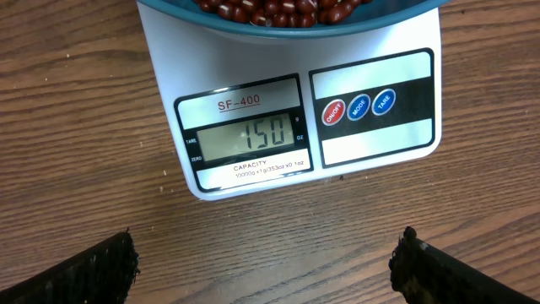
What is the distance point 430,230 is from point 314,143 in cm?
10.8

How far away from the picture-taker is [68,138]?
0.167 meters

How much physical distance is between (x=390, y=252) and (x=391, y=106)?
0.103m

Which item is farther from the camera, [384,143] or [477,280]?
[384,143]

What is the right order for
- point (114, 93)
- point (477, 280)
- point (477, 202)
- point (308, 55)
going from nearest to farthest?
point (477, 280) → point (308, 55) → point (114, 93) → point (477, 202)

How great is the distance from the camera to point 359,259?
189 mm

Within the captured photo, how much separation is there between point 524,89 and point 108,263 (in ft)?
0.793

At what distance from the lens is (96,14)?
0.512ft

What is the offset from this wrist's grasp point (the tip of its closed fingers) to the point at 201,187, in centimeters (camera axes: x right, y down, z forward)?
(-4.0, -1.4, 6.5)

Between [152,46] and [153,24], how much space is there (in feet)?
0.036

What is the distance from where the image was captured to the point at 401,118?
15.6 cm

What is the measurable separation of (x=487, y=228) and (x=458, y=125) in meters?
0.077

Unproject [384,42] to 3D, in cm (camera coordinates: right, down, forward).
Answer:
(6.0, -5.8, 14.4)

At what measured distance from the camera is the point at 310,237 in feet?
0.605

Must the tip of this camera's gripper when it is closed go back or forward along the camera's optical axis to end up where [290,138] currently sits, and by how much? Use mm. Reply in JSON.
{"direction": "forward", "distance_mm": 60}

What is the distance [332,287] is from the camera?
191 mm

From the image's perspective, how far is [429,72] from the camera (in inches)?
5.86

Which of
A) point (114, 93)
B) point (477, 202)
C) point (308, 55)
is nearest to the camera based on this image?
point (308, 55)

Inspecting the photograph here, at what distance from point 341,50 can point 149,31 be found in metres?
0.099

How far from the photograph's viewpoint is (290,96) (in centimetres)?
14.8

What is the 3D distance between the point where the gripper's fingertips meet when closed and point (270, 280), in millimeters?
108

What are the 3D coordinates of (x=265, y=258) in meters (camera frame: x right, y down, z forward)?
(-0.004, 0.072, 0.186)

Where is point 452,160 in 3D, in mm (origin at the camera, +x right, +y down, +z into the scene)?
(120, 5, 179)

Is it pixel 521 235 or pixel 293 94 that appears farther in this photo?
pixel 521 235

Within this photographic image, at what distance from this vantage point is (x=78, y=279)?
0.069 metres

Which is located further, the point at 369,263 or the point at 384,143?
the point at 369,263

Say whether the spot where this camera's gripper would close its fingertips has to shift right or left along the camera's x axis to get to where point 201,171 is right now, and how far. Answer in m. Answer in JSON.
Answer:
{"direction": "left", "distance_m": 0.039}
